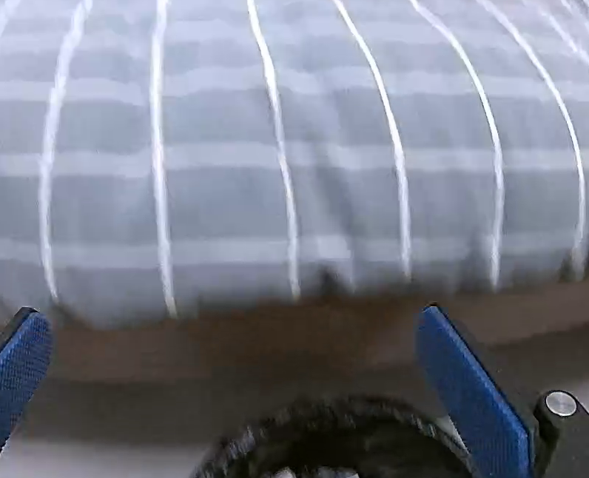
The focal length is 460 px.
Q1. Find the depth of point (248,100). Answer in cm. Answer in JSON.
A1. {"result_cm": 17.8}

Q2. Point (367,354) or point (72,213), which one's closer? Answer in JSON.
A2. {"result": "point (72,213)"}

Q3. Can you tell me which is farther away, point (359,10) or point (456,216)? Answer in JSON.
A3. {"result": "point (359,10)"}

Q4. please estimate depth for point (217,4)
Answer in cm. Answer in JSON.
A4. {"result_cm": 21.7}

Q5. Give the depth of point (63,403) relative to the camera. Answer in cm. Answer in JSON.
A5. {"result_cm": 57.9}

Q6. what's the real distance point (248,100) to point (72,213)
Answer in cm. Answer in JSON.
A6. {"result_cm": 8.4}

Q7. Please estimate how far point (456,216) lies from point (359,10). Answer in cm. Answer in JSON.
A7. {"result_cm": 12.2}

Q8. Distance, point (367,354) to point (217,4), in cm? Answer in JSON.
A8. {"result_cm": 27.5}

